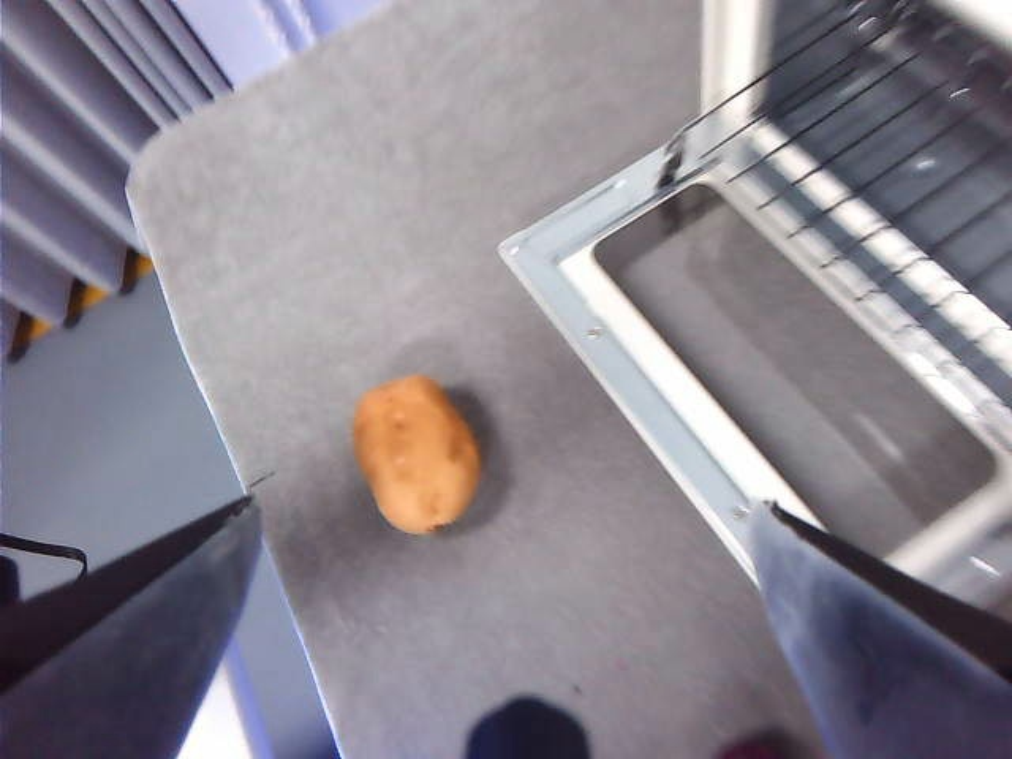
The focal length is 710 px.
I'd like to know the distance between the grey table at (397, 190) and the tan-orange potato at (415, 453). No need to be exact. -> distance from the grey table to the tan-orange potato is roughly 23 centimetres
Tell me the width of the tan-orange potato in the real world. No need to be exact. -> The breadth of the tan-orange potato is about 6 centimetres.
How do the grey table and the tan-orange potato compare, which is closer to the camera? -> Of the grey table and the tan-orange potato, the shallower in depth is the tan-orange potato.
